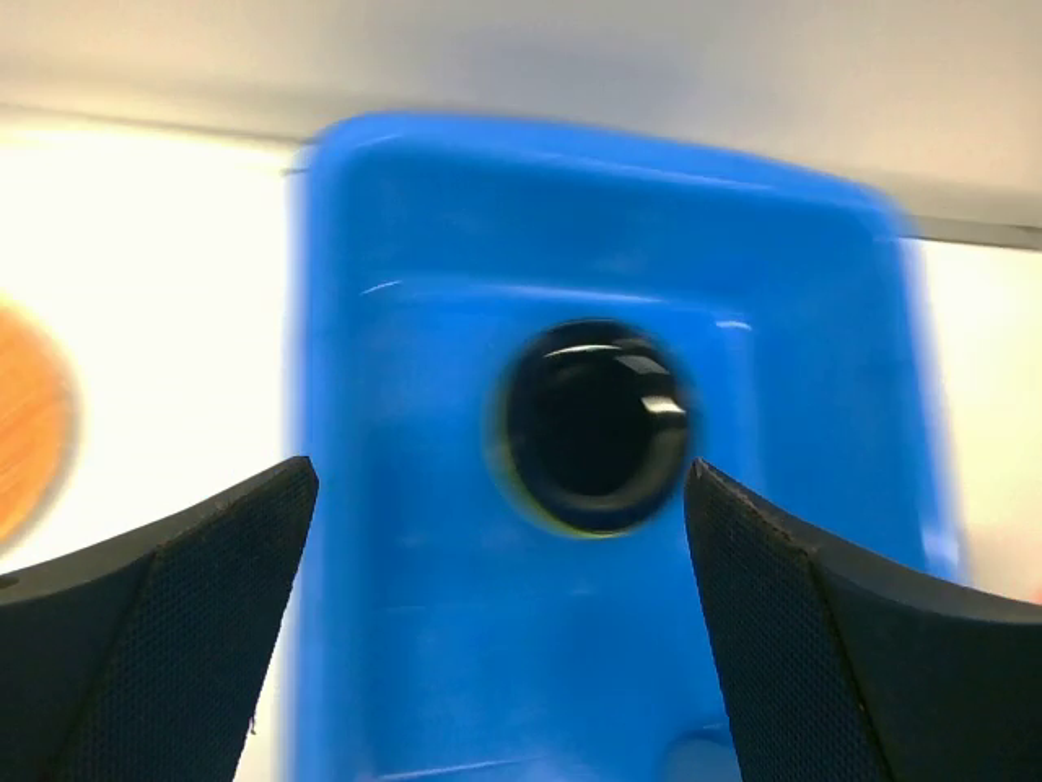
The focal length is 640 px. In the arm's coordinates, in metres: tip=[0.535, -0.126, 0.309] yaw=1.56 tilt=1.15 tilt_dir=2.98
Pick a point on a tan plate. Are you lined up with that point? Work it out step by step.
Tan plate: pixel (35, 382)
Going straight down, the gripper lands at: (377, 523)
Offset right in the picture ≈ -0.194 m
Offset up in the picture ≈ 0.073 m
Picture right, in the arm's axes = (cos(yaw), sin(yaw)) = (cos(1.56), sin(1.56)) = (0.011, 1.000)
Picture up, in the arm's axes = (-sin(yaw), cos(yaw)) = (-1.000, 0.011)
Move = offset right × picture right + offset up × picture up = -0.194 × (0.011, 1.000) + 0.073 × (-1.000, 0.011) = (-0.075, -0.193) m
Goal = tip + move = (0.535, -0.126) + (-0.075, -0.193) = (0.460, -0.319) m
Distance to move = √((-0.075)² + (-0.193)²) = 0.207 m
Lined up (within 0.02 m)? 0.207 ≥ 0.02, so no
